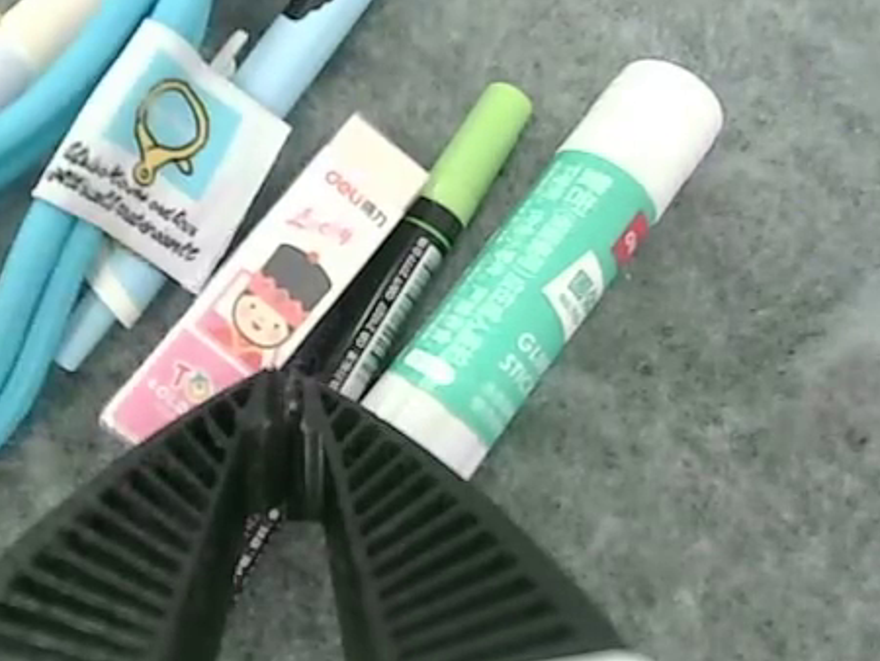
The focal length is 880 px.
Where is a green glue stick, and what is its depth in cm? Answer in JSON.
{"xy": [542, 272], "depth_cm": 13.2}
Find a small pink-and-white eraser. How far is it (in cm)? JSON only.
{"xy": [270, 302], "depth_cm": 12.7}
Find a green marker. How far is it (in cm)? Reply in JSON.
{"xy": [427, 235], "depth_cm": 14.0}
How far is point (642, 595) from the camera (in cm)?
14.4
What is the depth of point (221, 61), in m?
0.139
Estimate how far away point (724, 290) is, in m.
0.156
